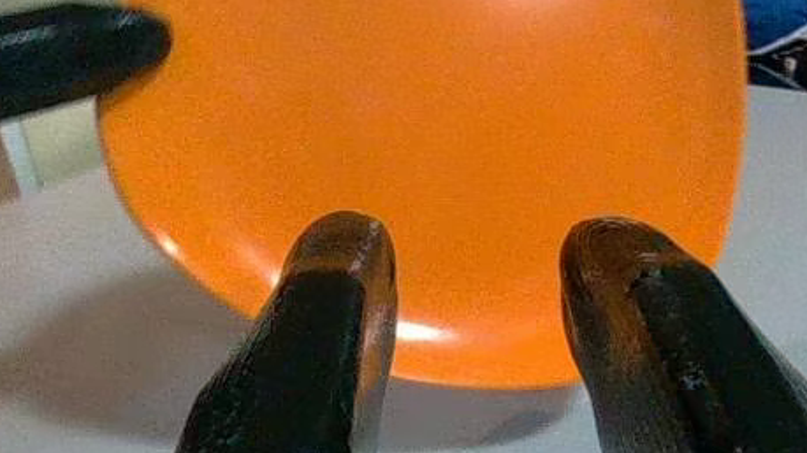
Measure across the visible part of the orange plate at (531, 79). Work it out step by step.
True span ~ 20.5 cm
Edge pixels: (141, 79), (742, 79)
Span in pixels = 742 - 141 = 601 px
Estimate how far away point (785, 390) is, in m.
0.062
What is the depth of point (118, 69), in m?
0.215
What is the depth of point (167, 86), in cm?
23.2
